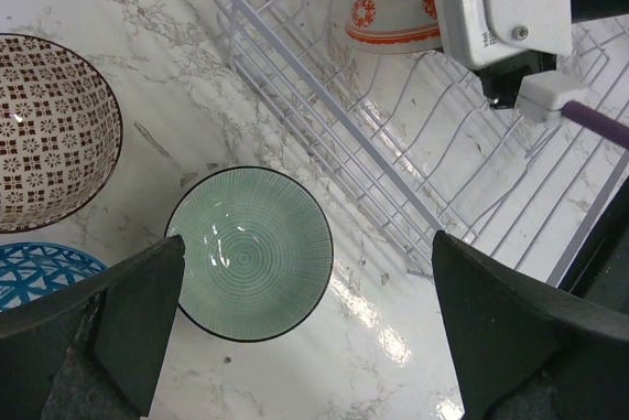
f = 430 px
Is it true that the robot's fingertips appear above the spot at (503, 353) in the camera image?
Yes.
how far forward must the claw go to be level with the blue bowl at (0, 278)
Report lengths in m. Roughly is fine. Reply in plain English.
Looking down the gripper's axis, the fingertips are behind the blue bowl at (0, 278) by 0.04 m.
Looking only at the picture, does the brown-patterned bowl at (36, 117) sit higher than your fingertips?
Yes.
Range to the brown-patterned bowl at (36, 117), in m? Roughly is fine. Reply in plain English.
The distance from the camera to the brown-patterned bowl at (36, 117) is 0.29 m.
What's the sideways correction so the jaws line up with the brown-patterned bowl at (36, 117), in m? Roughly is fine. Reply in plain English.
Measured sideways from the fingers, the position of the brown-patterned bowl at (36, 117) is 0.18 m to the left.
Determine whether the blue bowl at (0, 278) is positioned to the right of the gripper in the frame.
no
